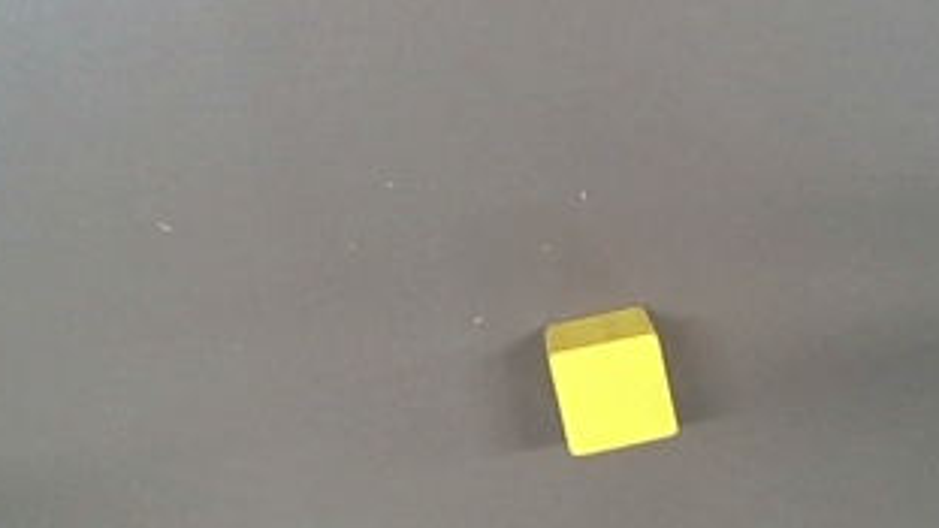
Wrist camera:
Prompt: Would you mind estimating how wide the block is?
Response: Around 5.2cm

